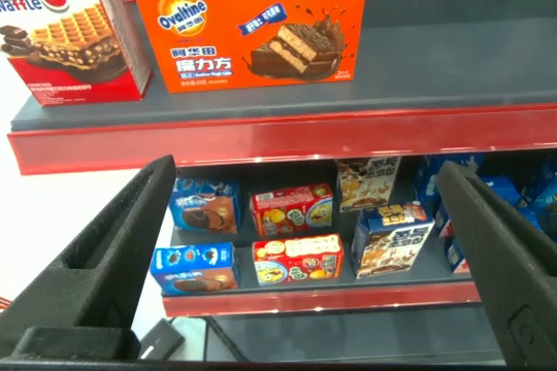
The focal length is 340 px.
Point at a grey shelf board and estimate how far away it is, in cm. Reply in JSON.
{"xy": [512, 61], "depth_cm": 33.9}
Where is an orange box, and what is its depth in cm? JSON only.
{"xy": [253, 42], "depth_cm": 27.6}
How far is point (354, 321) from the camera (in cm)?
87.1
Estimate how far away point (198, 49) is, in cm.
27.9
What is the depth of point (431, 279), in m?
0.58
